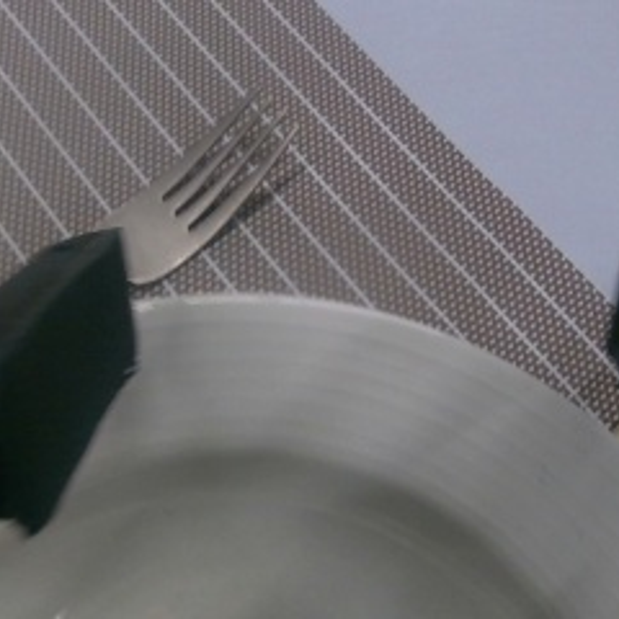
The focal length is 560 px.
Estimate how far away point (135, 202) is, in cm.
15.3
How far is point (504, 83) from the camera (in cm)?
16.9
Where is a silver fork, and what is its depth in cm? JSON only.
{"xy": [171, 217], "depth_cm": 15.3}
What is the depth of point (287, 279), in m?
0.150
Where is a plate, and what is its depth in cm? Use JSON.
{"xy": [336, 470], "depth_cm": 11.6}
